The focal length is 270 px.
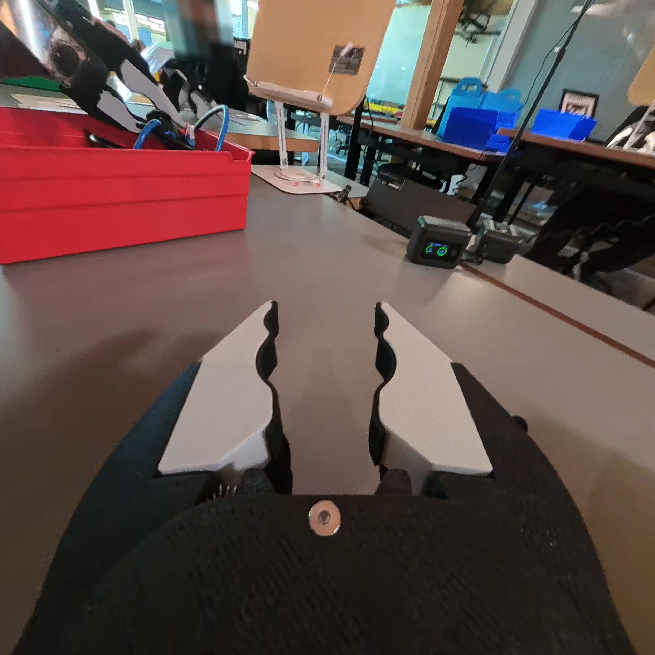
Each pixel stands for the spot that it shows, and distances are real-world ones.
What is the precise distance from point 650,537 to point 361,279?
31.0 centimetres

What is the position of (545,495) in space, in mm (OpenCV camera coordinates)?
(45, 35, 57)

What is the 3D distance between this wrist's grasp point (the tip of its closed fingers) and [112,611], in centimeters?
12.9

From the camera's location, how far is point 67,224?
27.6 centimetres

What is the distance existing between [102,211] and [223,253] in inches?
4.87

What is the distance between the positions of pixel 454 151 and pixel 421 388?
1866 millimetres

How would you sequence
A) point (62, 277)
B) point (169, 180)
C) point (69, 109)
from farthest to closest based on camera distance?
point (69, 109) > point (169, 180) > point (62, 277)

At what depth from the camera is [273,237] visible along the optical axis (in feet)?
1.357

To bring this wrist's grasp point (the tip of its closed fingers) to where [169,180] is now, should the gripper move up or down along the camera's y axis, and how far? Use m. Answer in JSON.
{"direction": "up", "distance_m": 0.152}

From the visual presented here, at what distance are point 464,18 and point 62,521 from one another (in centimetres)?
523.6

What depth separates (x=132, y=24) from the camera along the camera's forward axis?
3856mm

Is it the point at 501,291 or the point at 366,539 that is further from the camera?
the point at 501,291

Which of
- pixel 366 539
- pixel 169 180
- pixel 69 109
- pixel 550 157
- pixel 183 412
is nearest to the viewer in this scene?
pixel 366 539

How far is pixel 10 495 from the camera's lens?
13.7cm

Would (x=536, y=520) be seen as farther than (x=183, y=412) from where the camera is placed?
No

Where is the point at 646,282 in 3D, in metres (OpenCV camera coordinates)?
(2.905, -0.411, 2.502)

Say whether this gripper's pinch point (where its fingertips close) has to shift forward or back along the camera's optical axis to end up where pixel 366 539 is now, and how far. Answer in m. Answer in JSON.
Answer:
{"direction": "back", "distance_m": 0.106}

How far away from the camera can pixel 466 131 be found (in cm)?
153.9

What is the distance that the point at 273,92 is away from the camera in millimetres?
582

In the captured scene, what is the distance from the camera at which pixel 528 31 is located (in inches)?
107.62

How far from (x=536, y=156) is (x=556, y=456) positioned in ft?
5.364

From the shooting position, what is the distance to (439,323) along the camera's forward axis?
12.20 inches

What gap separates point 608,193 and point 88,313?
1827 mm

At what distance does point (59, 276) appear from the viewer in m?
0.269

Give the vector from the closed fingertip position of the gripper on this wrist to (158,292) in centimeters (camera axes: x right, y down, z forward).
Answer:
(-16.8, -2.1, 12.1)

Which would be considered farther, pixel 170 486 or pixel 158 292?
pixel 158 292

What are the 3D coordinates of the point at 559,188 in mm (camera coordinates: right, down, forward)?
(1803, -1082, 2134)
